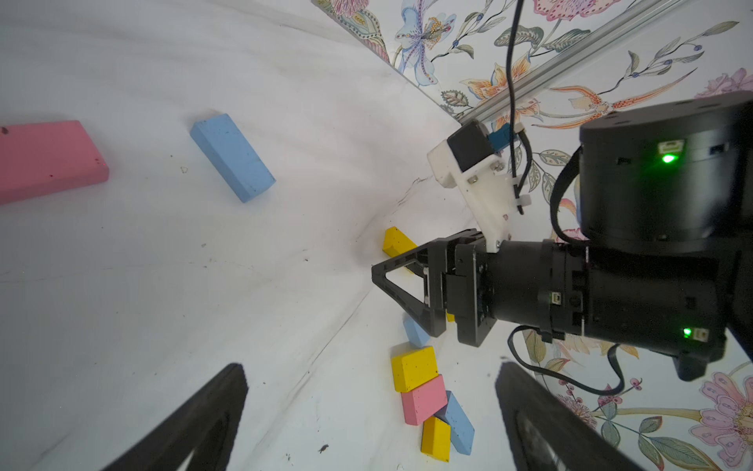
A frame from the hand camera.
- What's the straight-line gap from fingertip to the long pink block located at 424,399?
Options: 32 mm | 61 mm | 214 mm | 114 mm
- 214 mm
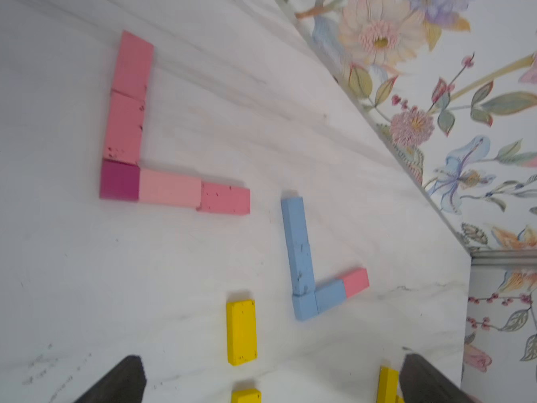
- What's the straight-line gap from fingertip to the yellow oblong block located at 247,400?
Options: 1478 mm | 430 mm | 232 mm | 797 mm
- 232 mm
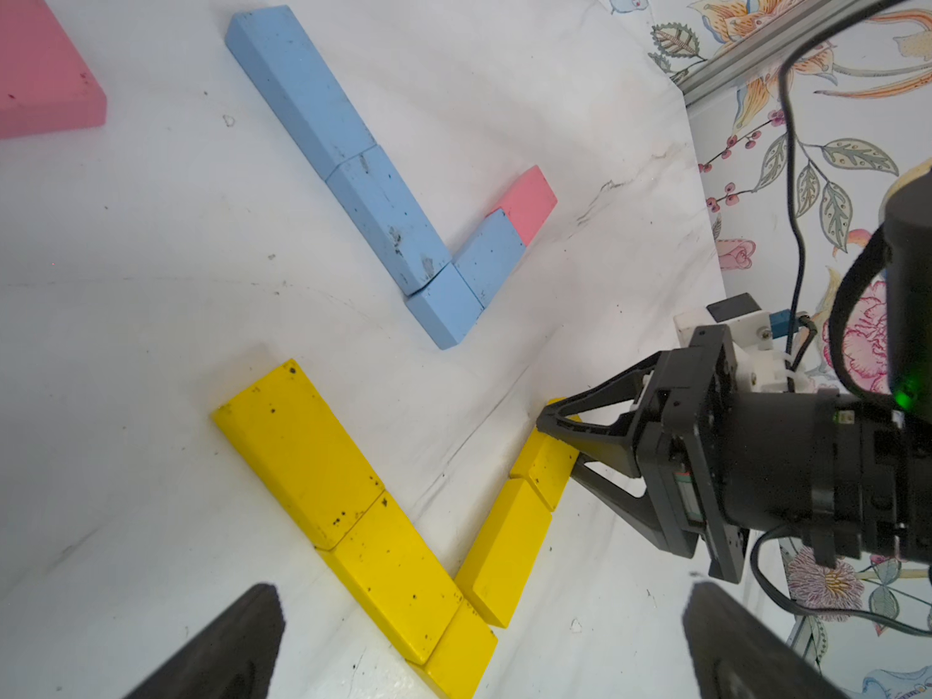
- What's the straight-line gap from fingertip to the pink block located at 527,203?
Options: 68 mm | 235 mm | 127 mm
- 235 mm
